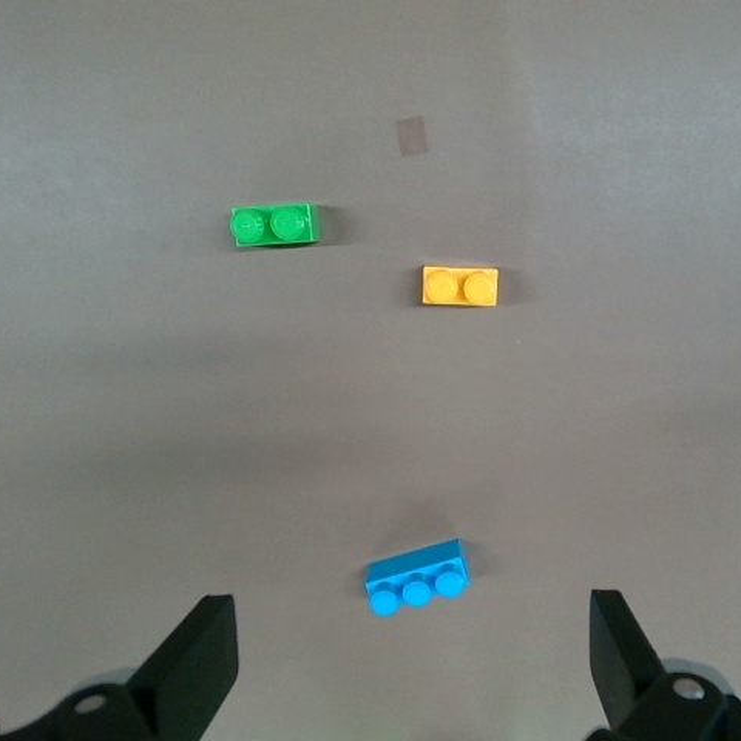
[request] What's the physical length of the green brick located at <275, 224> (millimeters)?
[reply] 68 millimeters
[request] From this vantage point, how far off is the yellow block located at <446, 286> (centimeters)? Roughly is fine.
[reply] 49 centimeters
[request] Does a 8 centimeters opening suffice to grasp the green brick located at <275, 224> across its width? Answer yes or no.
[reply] Yes
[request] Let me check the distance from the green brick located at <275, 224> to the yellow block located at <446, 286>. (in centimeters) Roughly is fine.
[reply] 14 centimeters
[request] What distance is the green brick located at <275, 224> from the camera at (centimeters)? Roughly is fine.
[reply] 47 centimeters
